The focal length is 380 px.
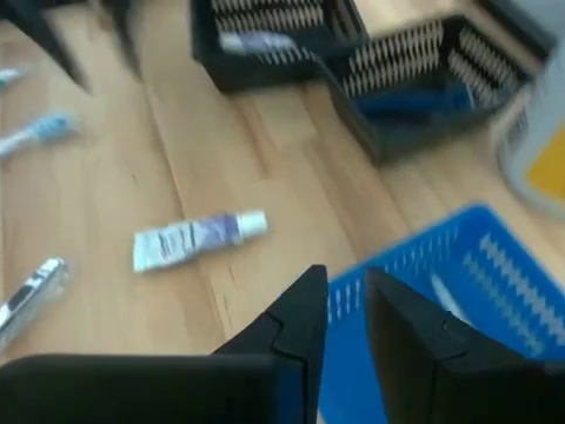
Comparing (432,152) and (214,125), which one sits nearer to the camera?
(432,152)

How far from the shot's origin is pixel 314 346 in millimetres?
66

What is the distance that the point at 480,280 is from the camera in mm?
252

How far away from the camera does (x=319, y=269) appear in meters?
0.102

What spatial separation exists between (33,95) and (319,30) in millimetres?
301

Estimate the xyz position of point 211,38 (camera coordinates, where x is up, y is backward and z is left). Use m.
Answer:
(0.178, -0.399, 0.072)

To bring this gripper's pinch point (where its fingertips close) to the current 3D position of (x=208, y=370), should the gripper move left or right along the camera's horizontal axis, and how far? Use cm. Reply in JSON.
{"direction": "left", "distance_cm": 2.7}

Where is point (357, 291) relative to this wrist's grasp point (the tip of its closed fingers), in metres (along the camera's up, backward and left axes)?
(-0.031, -0.131, -0.028)

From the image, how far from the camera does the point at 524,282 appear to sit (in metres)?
0.221

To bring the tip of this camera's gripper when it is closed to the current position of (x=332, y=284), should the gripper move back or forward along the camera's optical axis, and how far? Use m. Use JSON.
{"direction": "forward", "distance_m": 0.110}

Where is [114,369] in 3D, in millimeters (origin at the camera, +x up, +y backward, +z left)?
(-14, -35, 15)

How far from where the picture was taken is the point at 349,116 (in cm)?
32.1

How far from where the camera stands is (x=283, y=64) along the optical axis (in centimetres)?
35.5

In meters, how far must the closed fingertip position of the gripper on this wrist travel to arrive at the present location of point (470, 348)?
0.049

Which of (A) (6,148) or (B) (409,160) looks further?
(A) (6,148)

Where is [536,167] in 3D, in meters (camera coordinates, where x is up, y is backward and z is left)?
(0.033, -0.271, -0.192)

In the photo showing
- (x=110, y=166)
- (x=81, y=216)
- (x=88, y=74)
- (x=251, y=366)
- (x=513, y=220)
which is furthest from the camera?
(x=88, y=74)

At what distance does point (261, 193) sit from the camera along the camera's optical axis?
322mm

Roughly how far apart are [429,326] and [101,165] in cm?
34.3

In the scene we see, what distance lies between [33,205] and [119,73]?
0.532 ft

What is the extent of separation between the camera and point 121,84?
1.316ft

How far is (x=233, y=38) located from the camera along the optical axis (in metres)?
0.396

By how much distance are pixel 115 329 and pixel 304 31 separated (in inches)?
13.70

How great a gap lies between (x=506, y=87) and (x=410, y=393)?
338 mm

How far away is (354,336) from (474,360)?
0.686ft

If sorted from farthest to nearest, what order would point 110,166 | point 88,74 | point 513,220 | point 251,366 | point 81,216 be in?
point 88,74, point 110,166, point 81,216, point 513,220, point 251,366

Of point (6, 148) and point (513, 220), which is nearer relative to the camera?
point (513, 220)
